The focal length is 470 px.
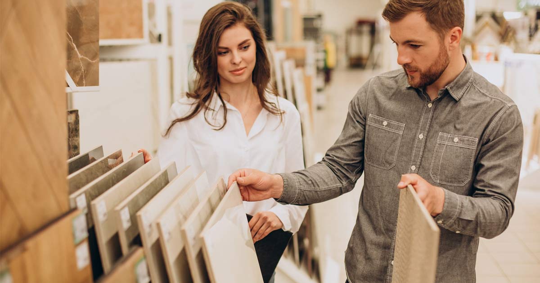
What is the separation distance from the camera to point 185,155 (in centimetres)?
200

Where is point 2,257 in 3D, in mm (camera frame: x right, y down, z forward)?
(-375, 163, 664)

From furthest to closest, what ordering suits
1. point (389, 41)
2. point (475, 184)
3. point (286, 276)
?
point (389, 41) > point (286, 276) > point (475, 184)

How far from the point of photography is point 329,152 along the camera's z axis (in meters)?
1.75

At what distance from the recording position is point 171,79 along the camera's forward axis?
132 inches

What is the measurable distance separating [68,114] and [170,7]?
2.03m

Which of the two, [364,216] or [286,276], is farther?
[286,276]

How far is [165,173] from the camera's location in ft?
3.97

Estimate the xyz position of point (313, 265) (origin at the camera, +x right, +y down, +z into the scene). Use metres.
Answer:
(0.31, 0.89, 3.40)

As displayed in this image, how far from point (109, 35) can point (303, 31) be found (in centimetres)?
988

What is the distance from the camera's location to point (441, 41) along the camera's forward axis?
144cm

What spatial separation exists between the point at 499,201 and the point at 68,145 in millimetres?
1306

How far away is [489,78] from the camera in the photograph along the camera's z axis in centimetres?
680

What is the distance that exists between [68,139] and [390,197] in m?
1.06

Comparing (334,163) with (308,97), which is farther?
(308,97)

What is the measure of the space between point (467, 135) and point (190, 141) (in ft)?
3.57

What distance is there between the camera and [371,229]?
1639 millimetres

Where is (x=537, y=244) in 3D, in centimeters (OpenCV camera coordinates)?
(218, 84, 387)

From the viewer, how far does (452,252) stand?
149 centimetres

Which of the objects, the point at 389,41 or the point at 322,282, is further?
the point at 389,41

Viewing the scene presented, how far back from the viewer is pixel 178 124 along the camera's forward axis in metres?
1.99

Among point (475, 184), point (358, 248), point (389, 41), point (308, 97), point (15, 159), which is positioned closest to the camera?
point (15, 159)

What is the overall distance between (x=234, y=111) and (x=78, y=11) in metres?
0.79
